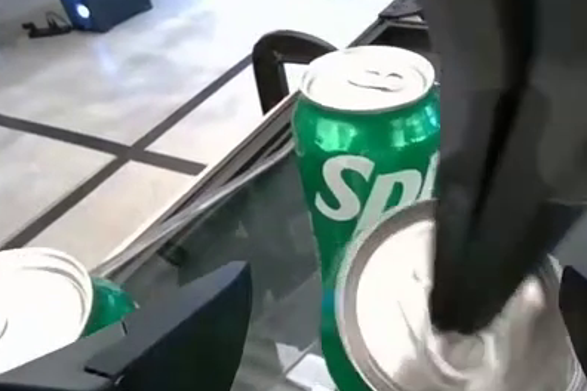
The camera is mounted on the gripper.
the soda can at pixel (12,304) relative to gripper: Left by 97 millimetres, then down by 8 millimetres, then forward by 5 millimetres.
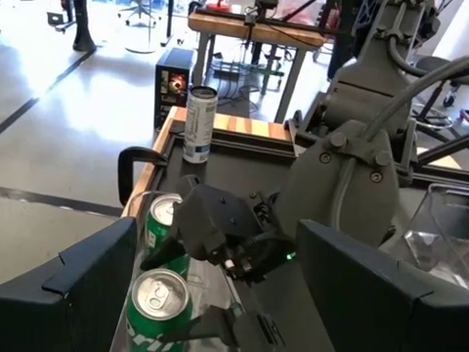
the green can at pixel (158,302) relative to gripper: Left by 39 millimetres, then down by 152 millimetres, then forward by 139 millimetres.
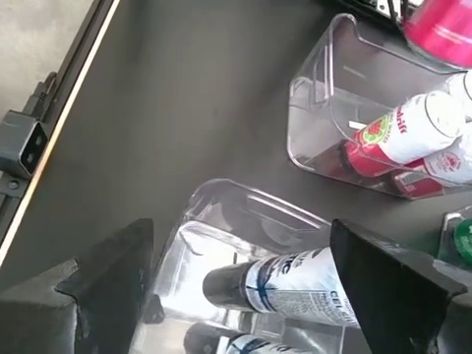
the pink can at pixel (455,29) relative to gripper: Right by 162 millimetres, then up by 76 millimetres, then forward by 149 millimetres.
